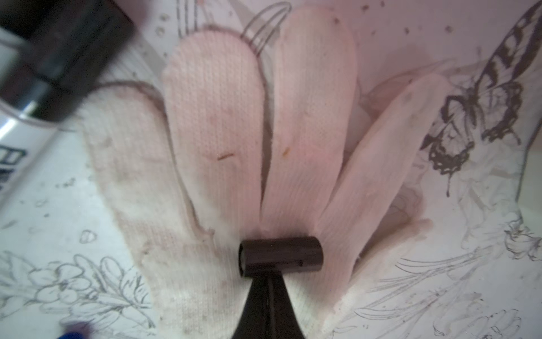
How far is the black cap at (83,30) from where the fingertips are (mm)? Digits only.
107
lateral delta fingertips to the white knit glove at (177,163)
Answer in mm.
33 to the left
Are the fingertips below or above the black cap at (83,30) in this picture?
below
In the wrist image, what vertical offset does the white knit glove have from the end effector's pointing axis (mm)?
58 up
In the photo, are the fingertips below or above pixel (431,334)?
above
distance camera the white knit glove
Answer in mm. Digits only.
69
